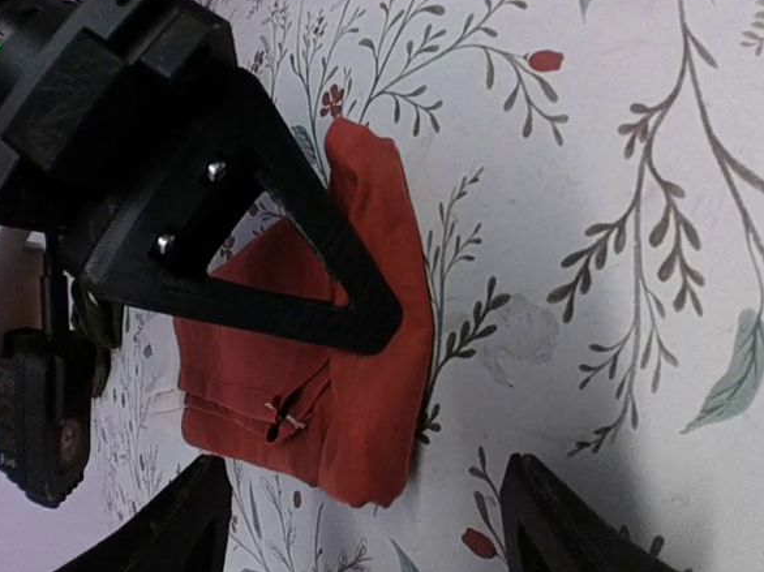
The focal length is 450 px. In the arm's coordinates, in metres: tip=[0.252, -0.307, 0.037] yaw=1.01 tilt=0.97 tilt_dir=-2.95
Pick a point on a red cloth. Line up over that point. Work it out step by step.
Red cloth: pixel (352, 405)
Spot straight below the gripper: (444, 455)
Gap right in the picture ≈ -0.020 m
Gap up in the picture ≈ 0.015 m
Picture right, in the arm's axes = (cos(yaw), sin(yaw)) = (cos(1.01), sin(1.01)) = (0.532, 0.847)
Picture up, in the arm's axes = (-sin(yaw), cos(yaw)) = (-0.847, 0.532)
Move = gap right × picture right + gap up × picture up = -0.020 × (0.532, 0.847) + 0.015 × (-0.847, 0.532) = (-0.023, -0.009) m
New position = tip + move = (0.252, -0.307) + (-0.023, -0.009) = (0.229, -0.316) m
Distance to move = √((-0.023)² + (-0.009)²) = 0.025 m
Lined up before moving (within 0.02 m)? 0.025 ≥ 0.02, so no
